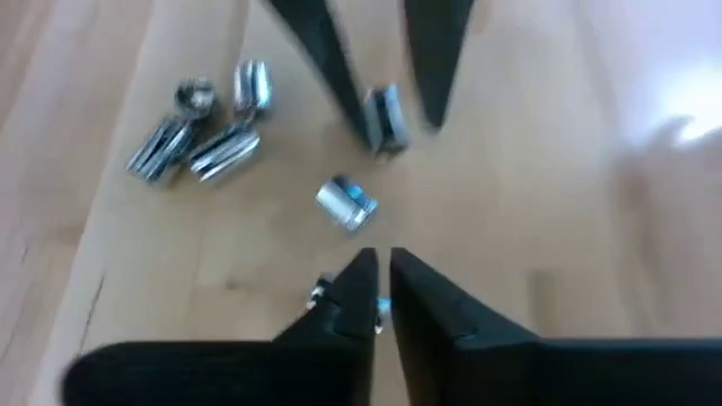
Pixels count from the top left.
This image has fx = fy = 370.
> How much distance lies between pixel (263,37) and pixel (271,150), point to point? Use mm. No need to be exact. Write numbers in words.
Sixty-two millimetres
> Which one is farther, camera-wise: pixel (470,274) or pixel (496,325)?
Pixel (470,274)
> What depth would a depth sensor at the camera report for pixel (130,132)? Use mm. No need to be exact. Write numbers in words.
One hundred fifty-three millimetres
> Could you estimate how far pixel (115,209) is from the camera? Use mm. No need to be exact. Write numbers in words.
One hundred forty-two millimetres
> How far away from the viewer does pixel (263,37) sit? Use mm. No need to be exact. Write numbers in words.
One hundred seventy-seven millimetres
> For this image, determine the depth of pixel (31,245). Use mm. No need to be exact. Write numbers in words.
One hundred thirty-four millimetres
